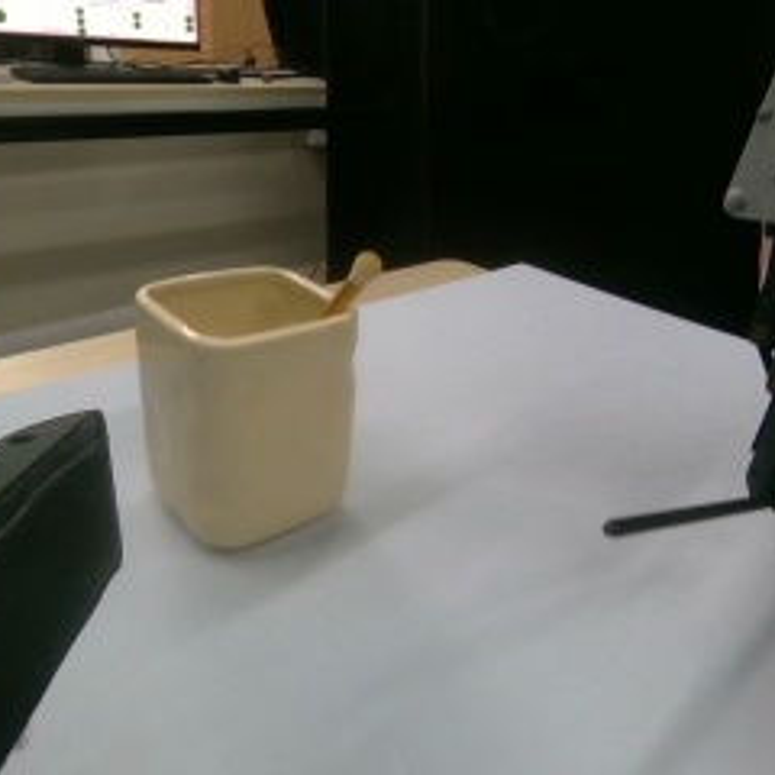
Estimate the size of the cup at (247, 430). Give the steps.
Physical span ~ 13.5 cm
Edge pixels: (247, 269), (247, 544)
Span in pixels = 544 - 269 = 275 px
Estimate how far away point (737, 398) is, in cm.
51.3
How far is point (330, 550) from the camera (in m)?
0.335
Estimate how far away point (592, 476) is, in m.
0.408
